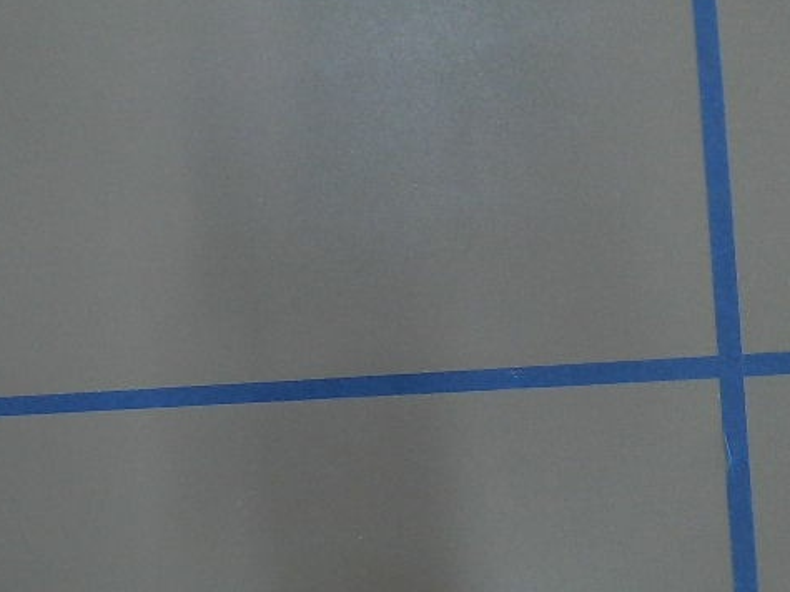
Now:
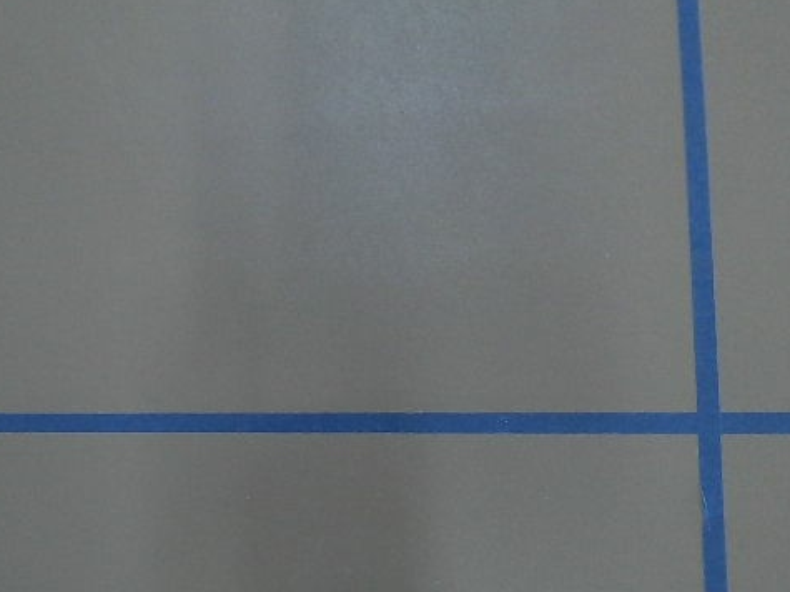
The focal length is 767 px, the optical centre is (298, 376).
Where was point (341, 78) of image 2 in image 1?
[327, 24]
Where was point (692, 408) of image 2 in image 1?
[713, 351]
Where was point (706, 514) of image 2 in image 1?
[730, 461]
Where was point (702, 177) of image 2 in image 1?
[716, 104]
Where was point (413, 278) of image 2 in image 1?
[413, 232]
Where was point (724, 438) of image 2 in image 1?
[747, 380]
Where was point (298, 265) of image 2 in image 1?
[293, 226]
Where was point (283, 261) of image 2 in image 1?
[277, 223]
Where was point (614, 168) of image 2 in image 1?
[621, 101]
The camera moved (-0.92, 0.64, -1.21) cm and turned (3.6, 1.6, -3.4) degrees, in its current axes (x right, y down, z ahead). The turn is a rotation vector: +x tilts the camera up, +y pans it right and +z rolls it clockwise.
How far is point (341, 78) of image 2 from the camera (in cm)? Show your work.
Same point in image 1: (327, 24)
Lens distortion: small
Corrected for the turn = (327, 24) rotated by (-3.6, -1.6, 3.4) degrees = (324, 83)
Disparity in x = 324 - 341 = -17 px
Pixels from centre = 324 - 298 = 26 px
Depth = (focal length * move right - pixels from centre * move ahead) / disparity = (767 * (-0.92) - 26 * (-1.21)) / (-17) = (-705.64 - (-31.46)) / (-17) = -674.18 / (-17) = 39.7 cm
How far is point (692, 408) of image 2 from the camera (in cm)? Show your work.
Same point in image 1: (713, 351)
Lens distortion: small
Corrected for the turn = (713, 351) rotated by (-3.6, -1.6, 3.4) degrees = (685, 423)
Disparity in y = 423 - 408 = 15 px
Pixels from centre = 423 - 376 = 47 px
Depth = (focal length * move down - pixels from centre * move ahead) / disparity = (767 * 0.64 - 47 * (-1.21)) / 15 = (490.88 - (-56.87)) / 15 = 547.75 / 15 = 36.5 cm
